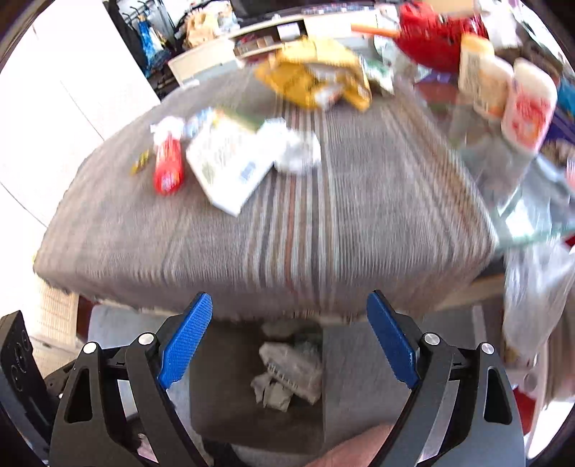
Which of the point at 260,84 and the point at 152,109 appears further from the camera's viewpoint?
the point at 152,109

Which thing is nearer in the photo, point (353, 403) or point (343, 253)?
point (343, 253)

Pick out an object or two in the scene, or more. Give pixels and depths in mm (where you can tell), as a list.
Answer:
- striped tablecloth (323, 223): 144 mm
- clear plastic bag (535, 287)
- trash (287, 374): 390 mm
- white box (230, 165): 151 mm
- red wrapper (166, 166): 196 mm
- red container (435, 32)

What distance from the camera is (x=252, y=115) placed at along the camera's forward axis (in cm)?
24.9

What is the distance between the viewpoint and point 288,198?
0.531 feet

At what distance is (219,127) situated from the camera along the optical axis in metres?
0.17

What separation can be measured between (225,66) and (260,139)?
5.107ft

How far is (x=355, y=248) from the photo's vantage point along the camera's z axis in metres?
0.13

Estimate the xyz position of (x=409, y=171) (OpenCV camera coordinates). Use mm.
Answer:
(94, -50, 146)

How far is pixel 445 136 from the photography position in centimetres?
15.4

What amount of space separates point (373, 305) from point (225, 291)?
11.1 centimetres

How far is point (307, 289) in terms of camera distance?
0.15 meters

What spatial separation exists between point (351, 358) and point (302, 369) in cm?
10.7

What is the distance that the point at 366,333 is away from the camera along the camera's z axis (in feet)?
1.38

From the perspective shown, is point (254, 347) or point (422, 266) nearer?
point (422, 266)

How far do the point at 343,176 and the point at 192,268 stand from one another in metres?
0.13

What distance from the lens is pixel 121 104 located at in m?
0.74

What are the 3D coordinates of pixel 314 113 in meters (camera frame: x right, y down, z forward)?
(0.030, -0.137, 0.218)
